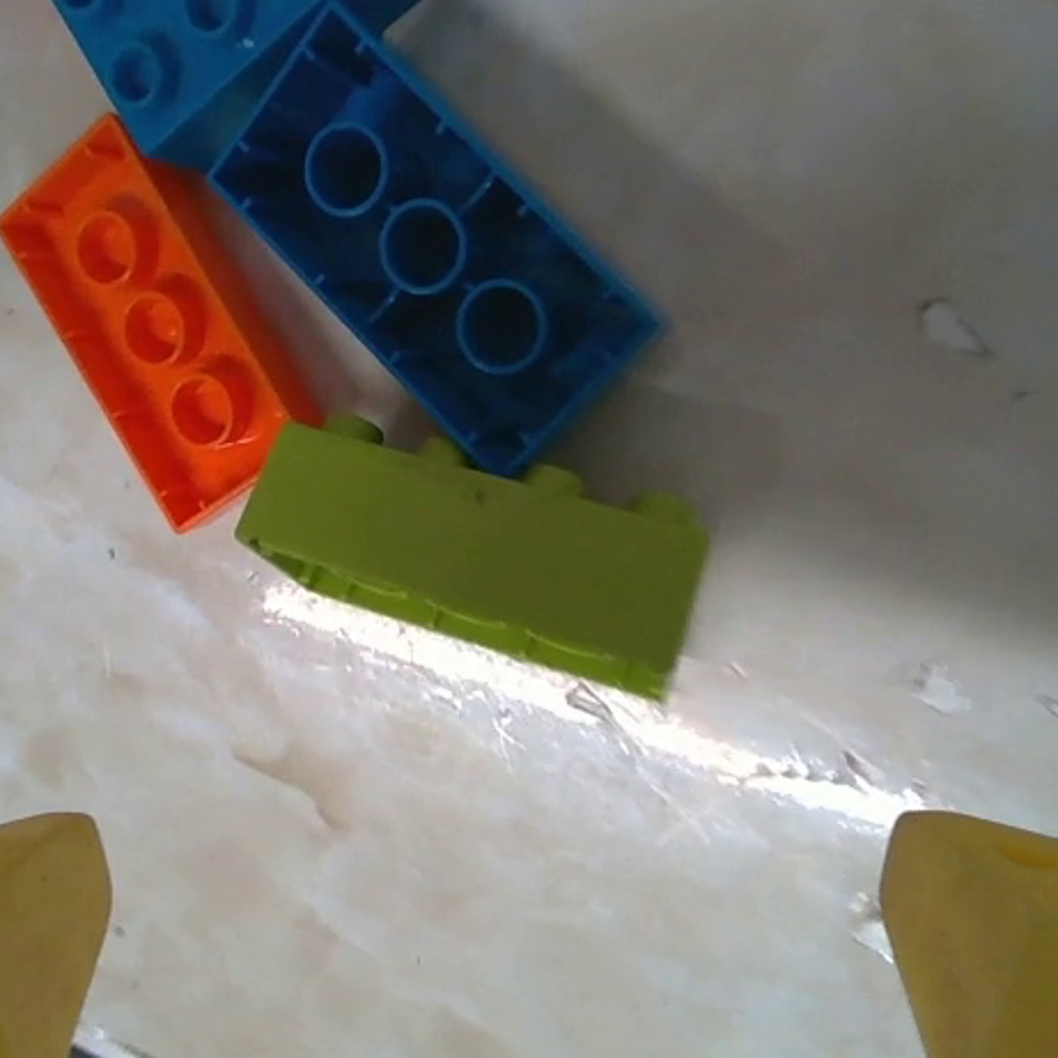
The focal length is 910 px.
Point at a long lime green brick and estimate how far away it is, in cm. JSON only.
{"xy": [551, 577], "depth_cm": 11.8}
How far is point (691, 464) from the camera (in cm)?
14.2
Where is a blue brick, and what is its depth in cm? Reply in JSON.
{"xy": [363, 180], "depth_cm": 13.3}
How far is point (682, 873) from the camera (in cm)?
15.6
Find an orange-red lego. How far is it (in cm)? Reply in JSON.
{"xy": [196, 382], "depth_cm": 15.5}
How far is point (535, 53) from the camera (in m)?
0.14
